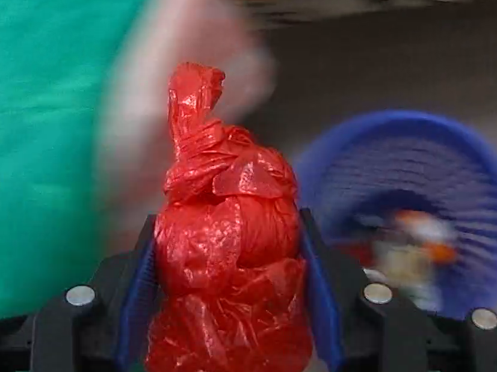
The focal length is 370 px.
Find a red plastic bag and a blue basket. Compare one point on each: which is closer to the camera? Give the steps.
Red plastic bag: at (230, 329), depth ≈ 8.9 cm
Blue basket: at (383, 161), depth ≈ 45.2 cm
Comparison: 8.9 < 45.2
Answer: red plastic bag
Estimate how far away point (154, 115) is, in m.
0.216
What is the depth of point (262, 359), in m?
0.088
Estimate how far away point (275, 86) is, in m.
0.790
